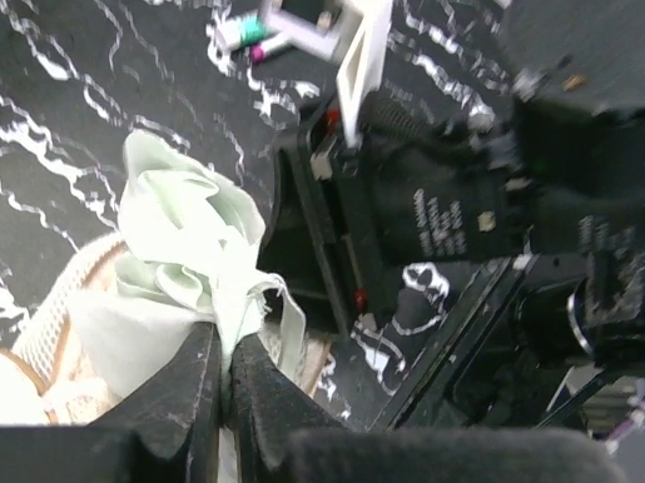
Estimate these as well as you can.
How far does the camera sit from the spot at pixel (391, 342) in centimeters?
40.5 centimeters
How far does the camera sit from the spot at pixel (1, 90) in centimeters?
34.7 centimeters
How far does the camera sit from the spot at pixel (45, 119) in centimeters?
35.3 centimeters
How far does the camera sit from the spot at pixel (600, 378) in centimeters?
36.5 centimeters
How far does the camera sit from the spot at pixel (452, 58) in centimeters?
50.2 centimeters
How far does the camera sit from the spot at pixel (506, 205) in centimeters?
21.5 centimeters
